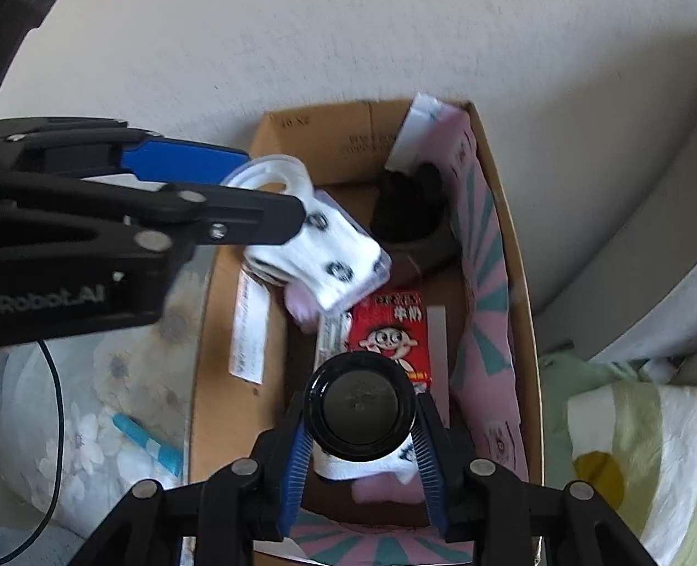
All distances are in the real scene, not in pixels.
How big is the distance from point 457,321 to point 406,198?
10.9 cm

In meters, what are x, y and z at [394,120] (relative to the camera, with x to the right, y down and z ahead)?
(0.037, -0.135, 0.257)

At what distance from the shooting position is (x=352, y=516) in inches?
7.14

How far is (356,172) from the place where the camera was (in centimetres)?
30.4

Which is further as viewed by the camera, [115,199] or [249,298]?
[249,298]

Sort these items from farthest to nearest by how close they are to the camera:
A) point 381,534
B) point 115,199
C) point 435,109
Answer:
point 435,109 → point 381,534 → point 115,199

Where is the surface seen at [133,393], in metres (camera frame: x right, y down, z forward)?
(-0.205, 0.100, 0.262)

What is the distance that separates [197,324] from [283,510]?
0.27 metres

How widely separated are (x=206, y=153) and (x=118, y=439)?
268mm

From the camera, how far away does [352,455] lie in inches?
3.93

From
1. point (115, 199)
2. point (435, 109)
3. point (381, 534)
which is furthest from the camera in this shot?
point (435, 109)

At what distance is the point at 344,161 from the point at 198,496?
0.28m

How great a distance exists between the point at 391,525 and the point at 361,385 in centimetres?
13.8

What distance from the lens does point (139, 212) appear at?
0.08m

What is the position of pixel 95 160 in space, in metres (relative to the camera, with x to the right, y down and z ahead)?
(-0.085, -0.043, 0.085)

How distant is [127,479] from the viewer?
0.22 m

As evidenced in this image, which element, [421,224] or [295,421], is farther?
[421,224]

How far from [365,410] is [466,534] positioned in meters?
0.06

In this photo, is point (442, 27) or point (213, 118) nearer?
point (442, 27)

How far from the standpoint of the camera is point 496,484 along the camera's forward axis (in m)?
0.06

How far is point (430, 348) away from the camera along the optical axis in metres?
0.20

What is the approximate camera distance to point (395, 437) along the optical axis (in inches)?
4.04

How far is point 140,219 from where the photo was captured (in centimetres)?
7.7
